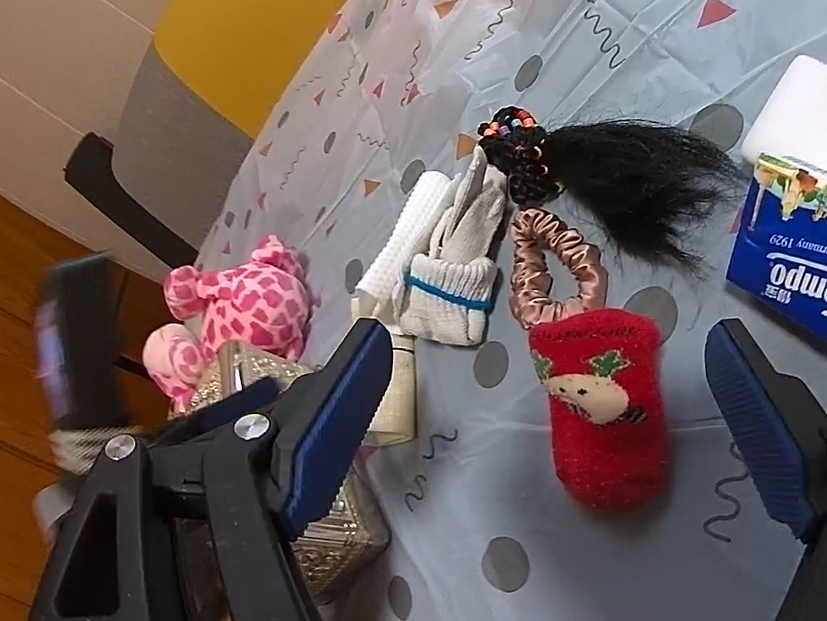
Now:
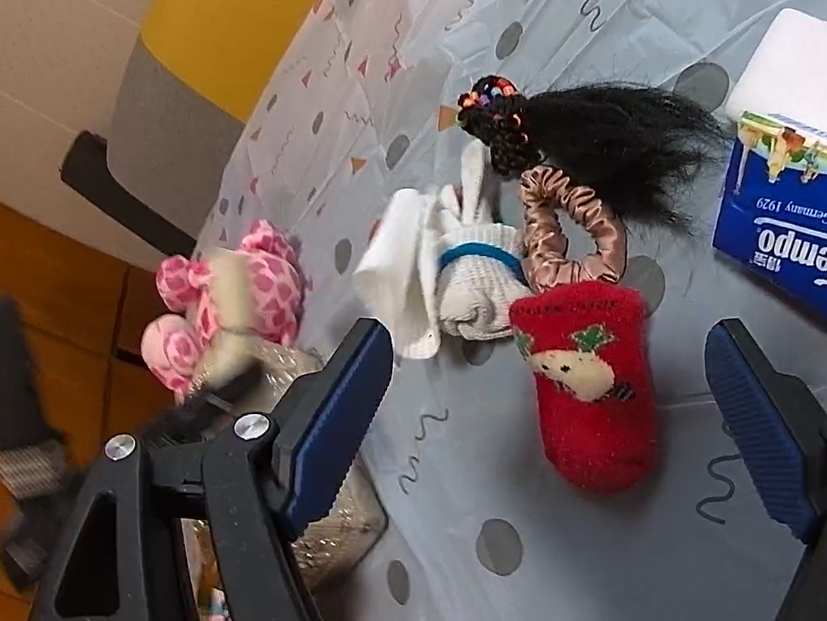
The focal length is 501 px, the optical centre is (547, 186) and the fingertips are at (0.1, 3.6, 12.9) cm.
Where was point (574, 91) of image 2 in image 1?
[596, 127]
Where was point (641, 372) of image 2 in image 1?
[654, 396]
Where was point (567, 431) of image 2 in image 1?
[580, 452]
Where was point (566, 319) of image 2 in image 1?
[585, 344]
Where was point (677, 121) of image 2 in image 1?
[694, 160]
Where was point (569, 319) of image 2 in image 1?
[588, 345]
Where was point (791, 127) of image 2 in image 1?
[804, 169]
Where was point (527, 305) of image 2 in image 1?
[548, 330]
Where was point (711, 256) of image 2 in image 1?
[722, 288]
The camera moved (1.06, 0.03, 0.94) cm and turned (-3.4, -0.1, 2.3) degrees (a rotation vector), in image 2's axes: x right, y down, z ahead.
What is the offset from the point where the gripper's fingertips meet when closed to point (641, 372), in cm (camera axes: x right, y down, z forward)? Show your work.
Same point in image 1: (654, 396)
Lens distortion: too large to triangulate
Depth: about 18.2 cm
Right of the camera: about 3.6 cm
Down from the camera: about 7.2 cm
Offset = (right, down, depth) - fingertips = (3.6, 7.2, 18.2) - (0.1, 3.6, 12.9) = (3.5, 3.6, 5.3) cm
Between the fingers? no
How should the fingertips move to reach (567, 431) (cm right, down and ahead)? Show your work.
Same point in image 1: (580, 452)
Lens distortion: too large to triangulate
Depth: about 19.0 cm
Right of the camera: about 0.8 cm
Down from the camera: about 10.2 cm
Offset = (right, down, depth) - fingertips = (0.8, 10.2, 19.0) - (0.1, 3.6, 12.9) = (0.7, 6.6, 6.1) cm
Between the fingers? no
